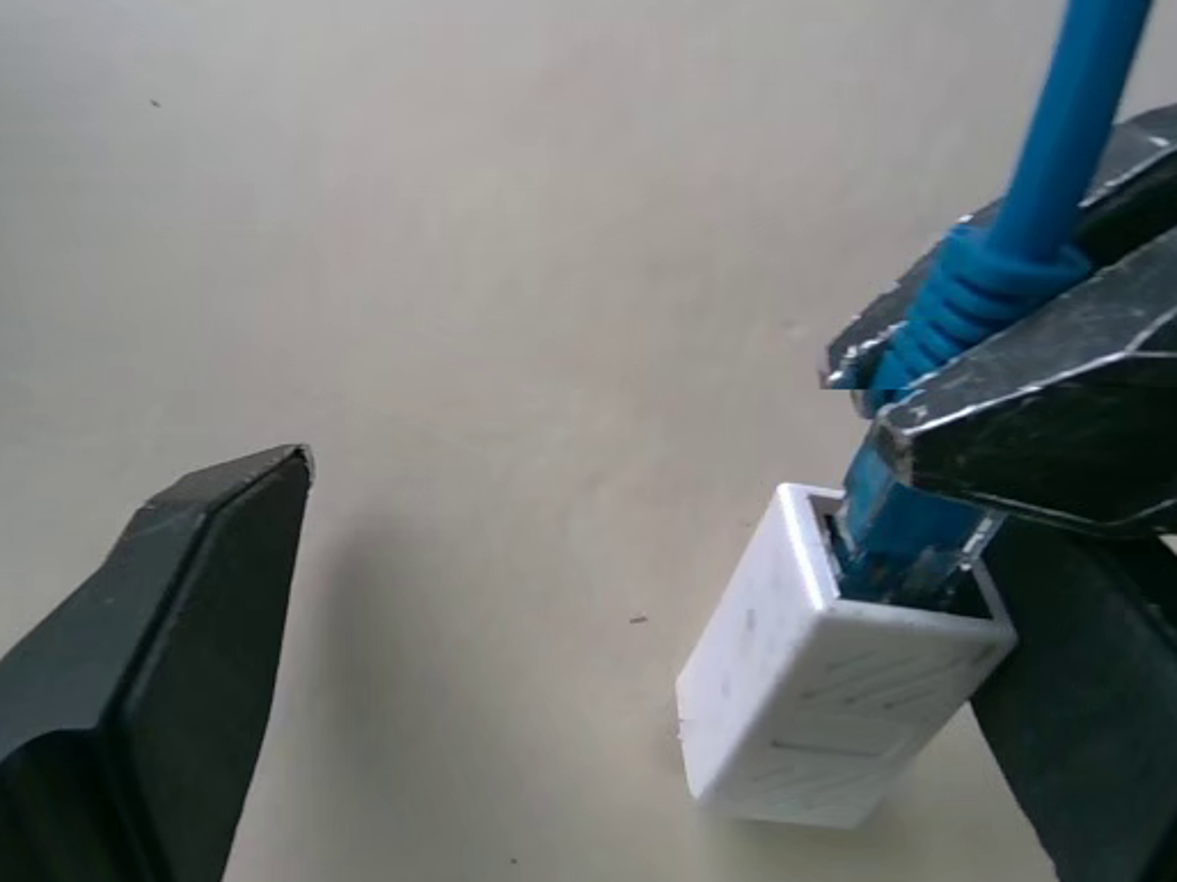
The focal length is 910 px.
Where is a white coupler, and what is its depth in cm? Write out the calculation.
Pixel: (836, 667)
Edges: (712, 616), (935, 733)
Size in the image = sqrt((935 - 712)^2 + (733 - 616)^2) = 252 px
True size ≈ 2.4 cm
Depth = focal length * true size / size in the image = 910 * 2.4 / 252 = 8.7 cm
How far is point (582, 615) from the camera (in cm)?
10.8
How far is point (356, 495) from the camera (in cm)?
11.1
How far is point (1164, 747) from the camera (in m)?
0.063
